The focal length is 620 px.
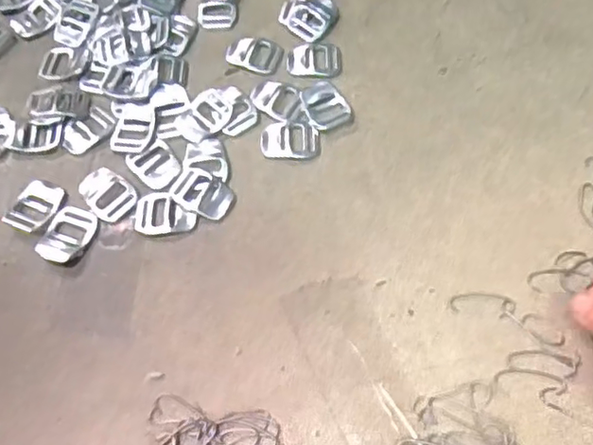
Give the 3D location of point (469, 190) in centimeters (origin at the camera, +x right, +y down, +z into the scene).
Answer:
(11.0, -2.0, 39.7)

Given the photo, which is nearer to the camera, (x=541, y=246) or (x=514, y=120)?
(x=541, y=246)

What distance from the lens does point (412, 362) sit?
34.6cm

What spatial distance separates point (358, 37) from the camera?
18.15 inches

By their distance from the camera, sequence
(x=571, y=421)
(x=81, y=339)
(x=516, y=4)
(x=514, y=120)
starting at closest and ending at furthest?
1. (x=571, y=421)
2. (x=81, y=339)
3. (x=514, y=120)
4. (x=516, y=4)

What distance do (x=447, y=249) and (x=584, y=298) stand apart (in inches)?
3.17

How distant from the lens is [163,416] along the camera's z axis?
0.339m

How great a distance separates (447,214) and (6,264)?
0.278 m

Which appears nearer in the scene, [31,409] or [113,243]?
[31,409]

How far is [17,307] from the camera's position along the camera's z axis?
37.3 centimetres

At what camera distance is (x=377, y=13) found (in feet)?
1.547

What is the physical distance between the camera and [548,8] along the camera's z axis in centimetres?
46.8

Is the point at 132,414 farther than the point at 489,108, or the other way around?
the point at 489,108

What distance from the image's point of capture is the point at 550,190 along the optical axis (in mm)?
393

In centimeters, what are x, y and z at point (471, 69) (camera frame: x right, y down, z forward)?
(12.5, -10.9, 44.3)

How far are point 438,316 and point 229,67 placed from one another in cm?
23.1

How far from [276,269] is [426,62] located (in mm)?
191

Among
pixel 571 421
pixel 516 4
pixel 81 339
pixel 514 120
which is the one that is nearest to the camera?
pixel 571 421

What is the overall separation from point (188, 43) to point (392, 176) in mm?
186

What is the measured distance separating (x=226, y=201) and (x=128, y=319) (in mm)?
95

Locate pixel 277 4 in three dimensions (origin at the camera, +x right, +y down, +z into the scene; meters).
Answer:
(-0.015, -0.168, 0.480)

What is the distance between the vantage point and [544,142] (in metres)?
0.409

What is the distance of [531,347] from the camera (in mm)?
347
